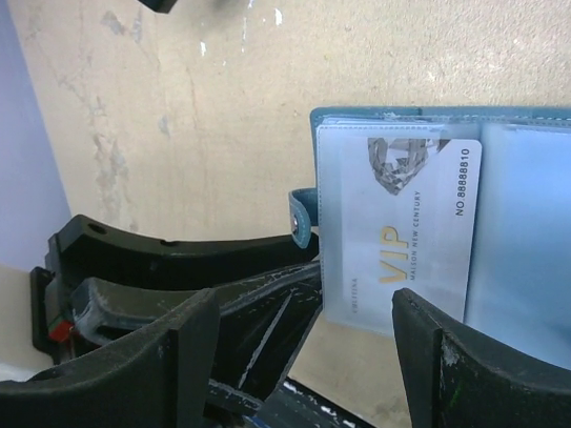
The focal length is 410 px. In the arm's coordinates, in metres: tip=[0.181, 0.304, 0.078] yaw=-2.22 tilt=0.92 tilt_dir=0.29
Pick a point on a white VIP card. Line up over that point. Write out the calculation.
White VIP card: at (408, 203)
Where the gripper would land: (383, 261)
Gap right in the picture ~ 0.007 m
Gap up in the picture ~ 0.027 m
Picture right, in the arm's axes = (cos(yaw), sin(yaw)) = (cos(-2.22), sin(-2.22)) = (-0.605, -0.797)
Picture up, in the arm's axes = (-sin(yaw), cos(yaw)) = (0.797, -0.605)
Move = gap right * picture right + gap up * picture up = 0.007 * (-0.605, -0.797) + 0.027 * (0.797, -0.605) = (0.017, -0.022) m
Goal = tip + move = (0.181, 0.304) + (0.017, -0.022) = (0.198, 0.282) m
Length of the move = sqrt(0.017**2 + (-0.022)**2) = 0.028 m
Already lined up (within 0.02 m)? 0.028 >= 0.02, so no
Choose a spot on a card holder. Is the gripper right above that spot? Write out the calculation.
Card holder: at (552, 280)
Where the gripper would land: (383, 261)
Gap right in the picture ~ 0.062 m
Gap up in the picture ~ 0.009 m, after correcting for the viewing angle (in raw pixels, the point is below the landing spot)
Picture right, in the arm's axes = (cos(yaw), sin(yaw)) = (cos(-2.22), sin(-2.22)) = (-0.605, -0.797)
Picture up, in the arm's axes = (-sin(yaw), cos(yaw)) = (0.797, -0.605)
Move = gap right * picture right + gap up * picture up = 0.062 * (-0.605, -0.797) + 0.009 * (0.797, -0.605) = (-0.030, -0.055) m
Goal = tip + move = (0.181, 0.304) + (-0.030, -0.055) = (0.151, 0.249) m
Length of the move = sqrt((-0.030)**2 + (-0.055)**2) = 0.063 m
Lined up (within 0.02 m)? 0.063 >= 0.02, so no
